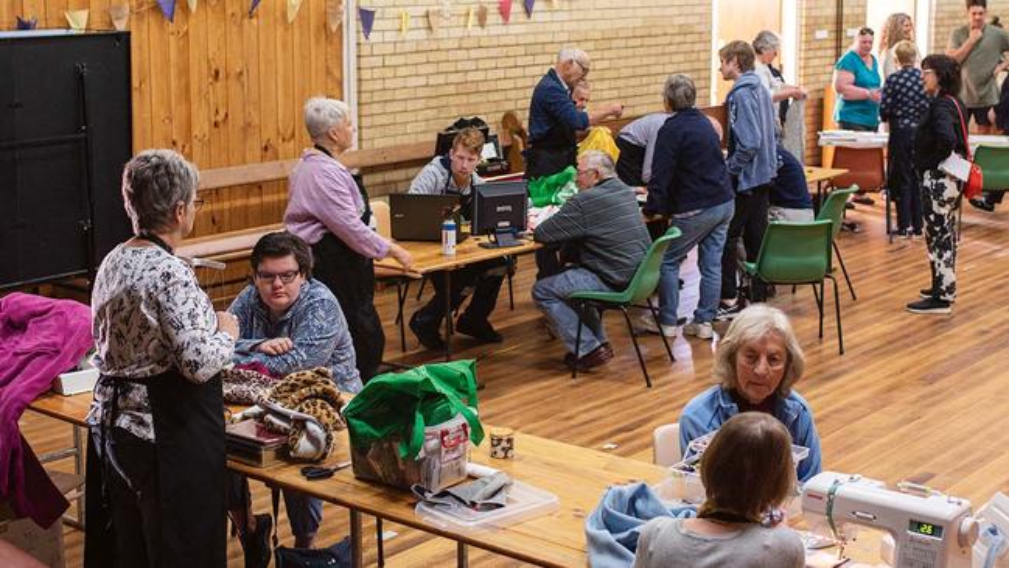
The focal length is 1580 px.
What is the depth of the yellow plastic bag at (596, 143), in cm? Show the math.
Edge pixels: (577, 151), (620, 151)
True span across the view ≈ 30.1 cm
Span in pixels = 620 - 577 = 43 px
Distance from the camera = focal length × true span / span in pixels = 1580 × 30.1 / 43 = 1106.0 cm
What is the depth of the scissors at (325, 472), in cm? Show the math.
Edge pixels: (300, 471), (350, 466)
True span across the view ≈ 15.3 cm
Span in pixels = √((350 - 300)² + (471 - 466)²) = 50 px
Distance from the camera = focal length × true span / span in pixels = 1580 × 15.3 / 50 = 483.5 cm
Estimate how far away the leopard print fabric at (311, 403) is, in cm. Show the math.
Edge pixels: (323, 367), (323, 457)
True span across the view ≈ 29.0 cm
Span in pixels = 457 - 367 = 90 px
Distance from the camera = focal length × true span / span in pixels = 1580 × 29.0 / 90 = 509.1 cm
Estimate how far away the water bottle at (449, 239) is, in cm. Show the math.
Edge pixels: (449, 217), (449, 256)
True span across the view ≈ 20.5 cm
Span in pixels = 256 - 217 = 39 px
Distance from the camera = focal length × true span / span in pixels = 1580 × 20.5 / 39 = 830.5 cm
